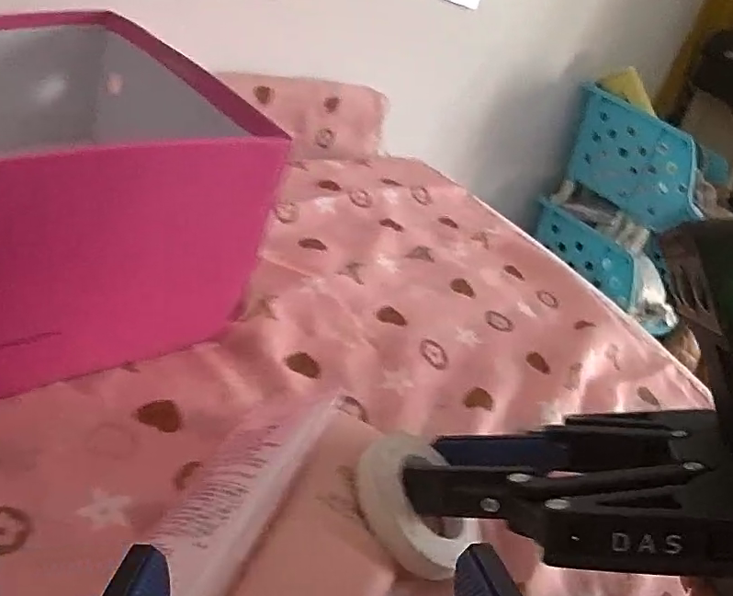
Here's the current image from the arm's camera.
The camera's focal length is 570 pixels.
Prompt: Range to pixel [675, 338] in cm? Answer in a sentence.
Response: Pixel [675, 338] sits about 97.1 cm away.

Prompt: Where along the depth axis is pixel [253, 338], counting from the camera in cm? Tell me briefly.
Response: Estimated at 27.3 cm.

Prompt: Can you tell how far pixel [544, 586] is from the camera in cm? Tell me briefly.
Response: Depth: 20.3 cm.

Prompt: What is the depth value of pixel [502, 474] in cm? Answer in a sentence.
Response: I'd estimate 18.3 cm.

Prompt: Would you say pixel [579, 324] sits under 76 cm away from the camera?
Response: Yes

Prompt: How far is pixel [502, 474] to pixel [675, 338] in cm? Tell me briefly.
Response: Looks like 95.8 cm.

